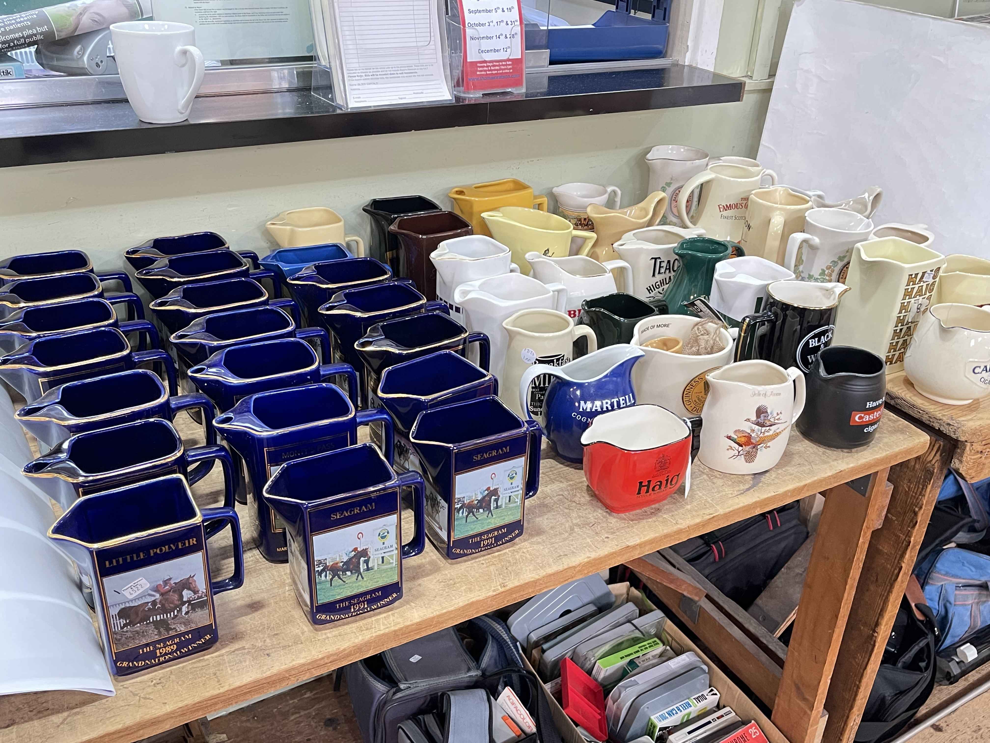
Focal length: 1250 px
Looking at the picture, what's the actual width of the cobalt blue ceramic jug at (147, 570)? Round it. Write numbers in words.
fourteen centimetres
Tell me how long the yellow ceramic jug at (533, 233) is, end to end. Round it. Write numbers in words.
fourteen centimetres
narrower than 20 centimetres, the white mug with handle at (158, 67)? (yes/no)
yes
How far is the yellow ceramic jug at (533, 233) located from the white mug with handle at (158, 67)? Round it. Write numbers in words.
fifty centimetres
Give me the range from the camera to the white ceramic jug at (886, 296). Round it. Write numbers in words.
one hundred forty-eight centimetres
Estimate the camera's range to the black ceramic jug at (844, 397). Round it. Write numbers in words.
one hundred thirty-nine centimetres
